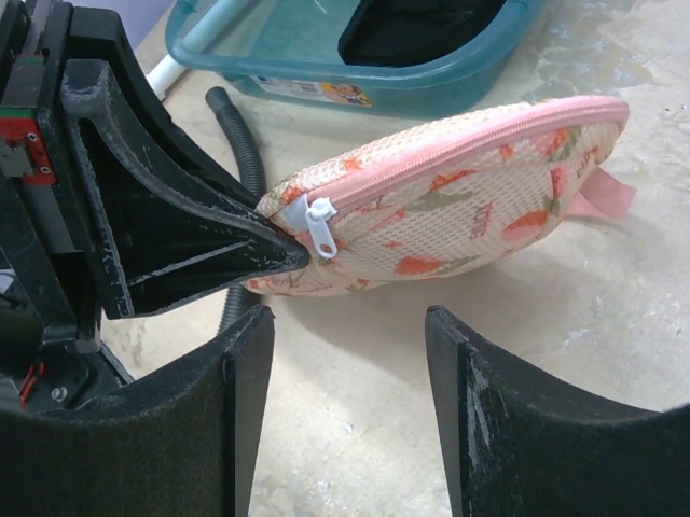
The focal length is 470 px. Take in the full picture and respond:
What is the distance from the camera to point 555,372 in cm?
29.1

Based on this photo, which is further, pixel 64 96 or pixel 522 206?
pixel 522 206

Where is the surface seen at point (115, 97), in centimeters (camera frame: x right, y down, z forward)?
(-6.3, -4.5, 13.1)

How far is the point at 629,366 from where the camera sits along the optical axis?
276 mm

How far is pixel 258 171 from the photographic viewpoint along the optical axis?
44.6 centimetres

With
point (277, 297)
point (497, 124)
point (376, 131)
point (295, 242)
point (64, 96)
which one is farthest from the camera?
point (376, 131)

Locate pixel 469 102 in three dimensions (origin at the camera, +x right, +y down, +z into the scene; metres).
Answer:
(0.104, -0.130, 0.390)

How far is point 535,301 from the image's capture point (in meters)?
0.313

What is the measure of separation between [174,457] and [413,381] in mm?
275

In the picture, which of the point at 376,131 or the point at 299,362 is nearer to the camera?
the point at 299,362

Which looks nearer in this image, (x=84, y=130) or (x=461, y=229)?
(x=84, y=130)

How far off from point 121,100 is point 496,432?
0.425ft

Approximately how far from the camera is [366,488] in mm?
311

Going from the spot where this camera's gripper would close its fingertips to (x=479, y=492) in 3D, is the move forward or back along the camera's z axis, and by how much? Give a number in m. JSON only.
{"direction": "back", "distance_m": 0.063}

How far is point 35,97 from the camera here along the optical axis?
0.372 ft

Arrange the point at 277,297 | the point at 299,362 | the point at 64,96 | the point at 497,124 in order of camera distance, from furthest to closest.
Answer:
the point at 277,297 → the point at 299,362 → the point at 497,124 → the point at 64,96

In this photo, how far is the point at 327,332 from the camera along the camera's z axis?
14.48 inches

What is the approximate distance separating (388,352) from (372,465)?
78 millimetres

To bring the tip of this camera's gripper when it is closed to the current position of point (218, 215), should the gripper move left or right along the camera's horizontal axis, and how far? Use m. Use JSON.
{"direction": "left", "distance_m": 0.047}

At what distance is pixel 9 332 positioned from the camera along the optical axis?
0.443 meters

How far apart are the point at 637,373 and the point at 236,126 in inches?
15.70

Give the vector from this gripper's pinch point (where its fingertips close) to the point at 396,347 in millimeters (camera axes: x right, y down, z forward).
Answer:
(36, 47, 191)

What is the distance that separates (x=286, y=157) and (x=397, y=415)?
0.874 feet

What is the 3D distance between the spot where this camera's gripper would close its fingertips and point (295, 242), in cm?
6.6

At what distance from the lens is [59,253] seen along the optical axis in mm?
152

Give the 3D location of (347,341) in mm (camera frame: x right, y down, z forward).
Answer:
(2, 64, 358)

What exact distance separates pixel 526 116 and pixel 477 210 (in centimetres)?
3.7
